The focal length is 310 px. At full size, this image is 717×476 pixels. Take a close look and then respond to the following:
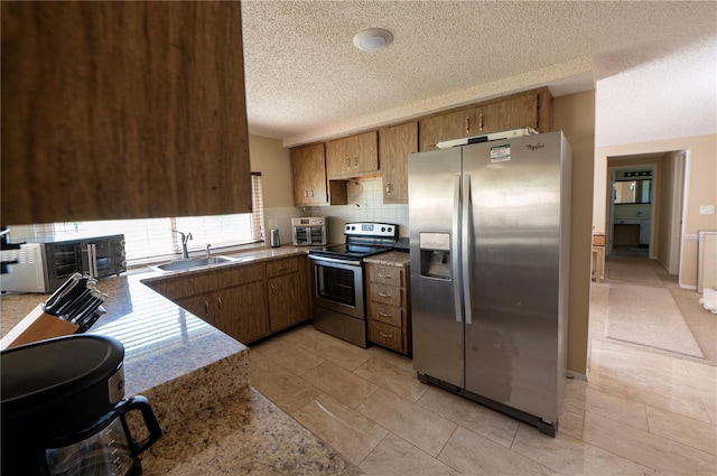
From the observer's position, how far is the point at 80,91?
1.00 ft

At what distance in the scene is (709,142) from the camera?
4227 millimetres

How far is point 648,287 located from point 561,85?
4.26 meters

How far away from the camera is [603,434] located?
6.04ft

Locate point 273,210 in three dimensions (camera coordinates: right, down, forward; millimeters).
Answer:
(-1057, -350, 3844)

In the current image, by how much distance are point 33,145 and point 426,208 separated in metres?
2.07

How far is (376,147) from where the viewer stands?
10.1 feet

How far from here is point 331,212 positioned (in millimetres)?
3984

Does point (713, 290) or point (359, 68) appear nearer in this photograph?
point (359, 68)

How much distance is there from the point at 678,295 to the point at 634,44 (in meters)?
4.18

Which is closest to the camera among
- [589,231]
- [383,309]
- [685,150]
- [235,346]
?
[235,346]

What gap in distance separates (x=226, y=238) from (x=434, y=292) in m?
2.46

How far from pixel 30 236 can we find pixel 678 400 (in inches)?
184

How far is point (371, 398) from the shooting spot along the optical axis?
88.7 inches

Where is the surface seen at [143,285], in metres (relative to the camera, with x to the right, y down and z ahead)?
(-1.57, 0.34, 2.25)

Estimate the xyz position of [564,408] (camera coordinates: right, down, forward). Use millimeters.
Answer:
(1390, 1151, 2078)

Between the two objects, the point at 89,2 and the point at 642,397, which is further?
the point at 642,397

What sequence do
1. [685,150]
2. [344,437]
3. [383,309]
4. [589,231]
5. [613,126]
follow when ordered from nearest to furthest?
[344,437]
[589,231]
[383,309]
[613,126]
[685,150]

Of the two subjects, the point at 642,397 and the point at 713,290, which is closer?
the point at 642,397

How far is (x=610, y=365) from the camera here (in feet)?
8.36

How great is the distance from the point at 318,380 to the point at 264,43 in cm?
236

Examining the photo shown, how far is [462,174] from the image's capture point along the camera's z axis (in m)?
2.00

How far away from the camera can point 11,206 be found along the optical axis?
0.28m
